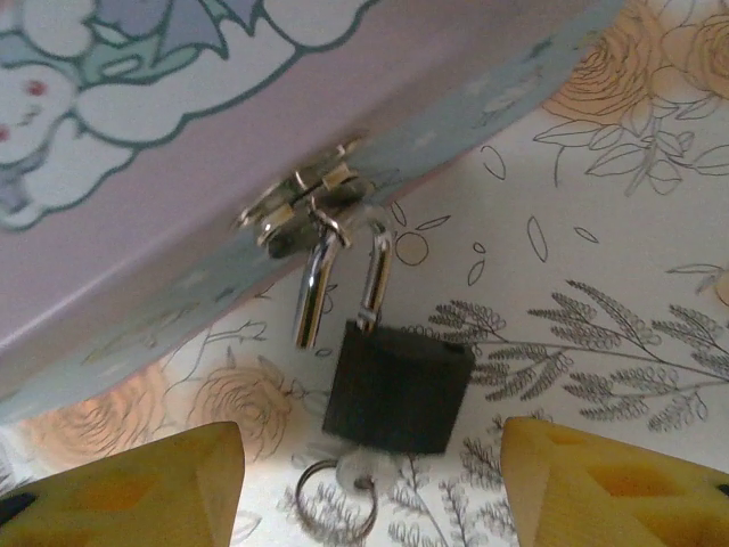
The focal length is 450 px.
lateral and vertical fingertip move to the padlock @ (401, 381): right 0.006 metres / up 0.010 metres
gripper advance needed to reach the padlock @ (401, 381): 0.008 metres
